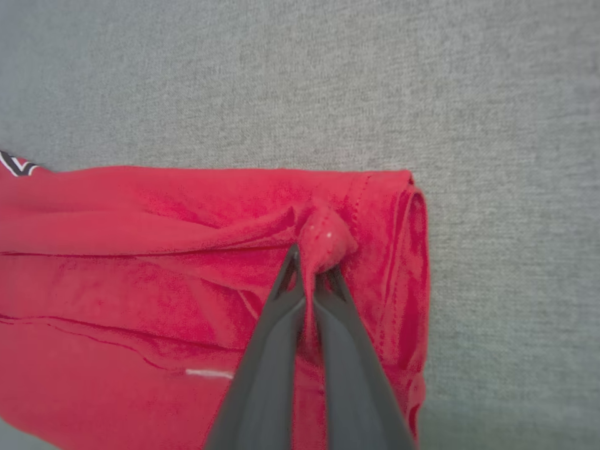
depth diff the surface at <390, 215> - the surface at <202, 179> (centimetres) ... -4.0
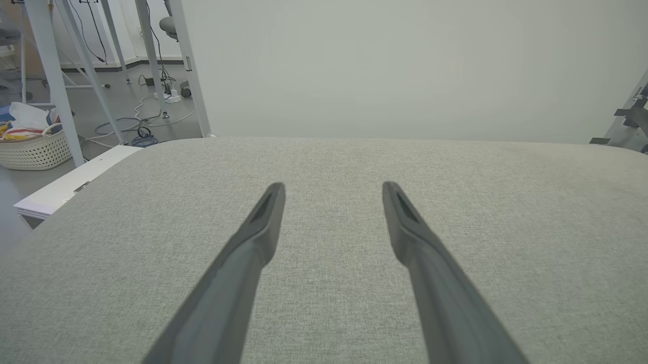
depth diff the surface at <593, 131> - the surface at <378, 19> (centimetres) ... 13.7
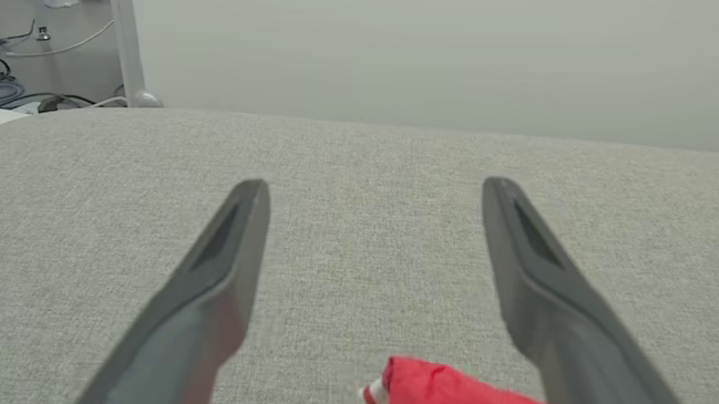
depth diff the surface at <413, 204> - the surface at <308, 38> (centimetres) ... -29.6
